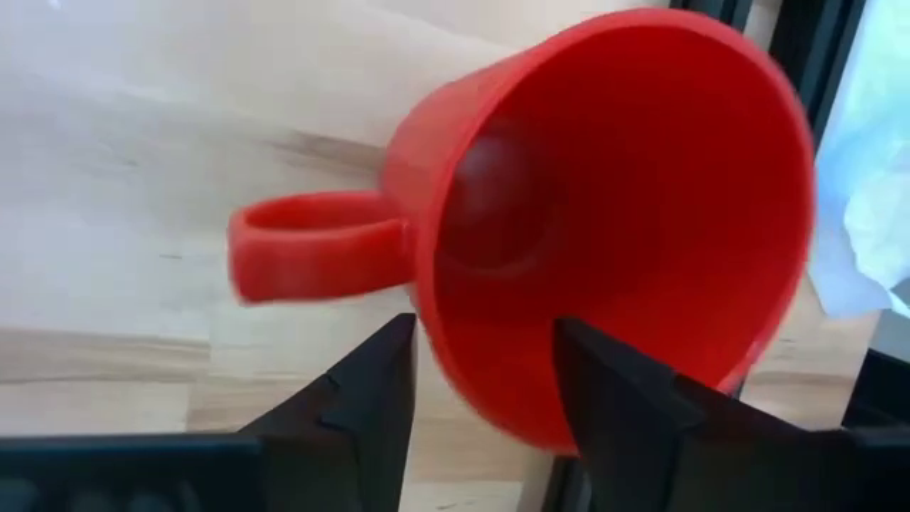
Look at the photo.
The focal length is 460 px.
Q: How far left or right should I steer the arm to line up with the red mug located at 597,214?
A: right by 3.8cm
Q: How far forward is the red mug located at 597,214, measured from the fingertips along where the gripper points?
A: 5.8cm
